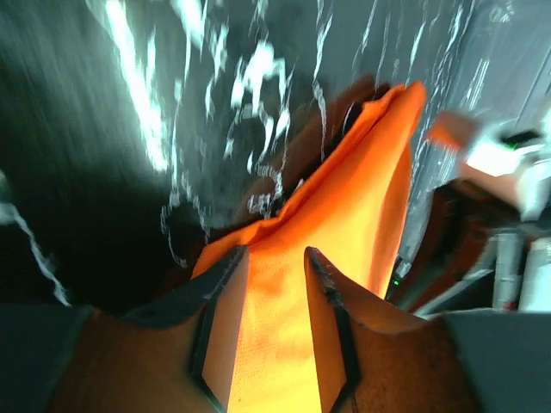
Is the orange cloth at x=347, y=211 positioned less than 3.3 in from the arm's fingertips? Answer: yes
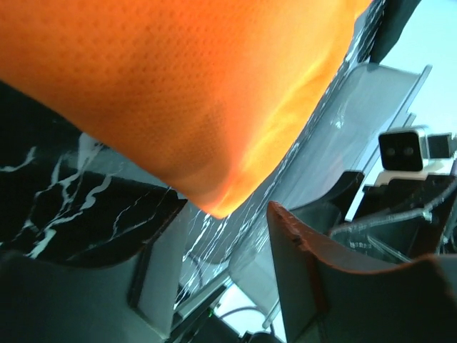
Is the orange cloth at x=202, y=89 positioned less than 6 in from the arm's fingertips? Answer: yes
